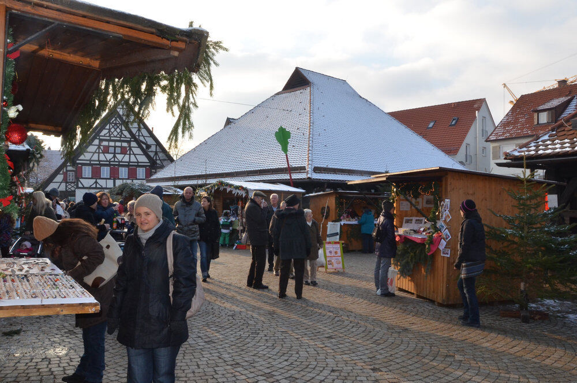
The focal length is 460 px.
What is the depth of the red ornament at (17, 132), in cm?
566.8
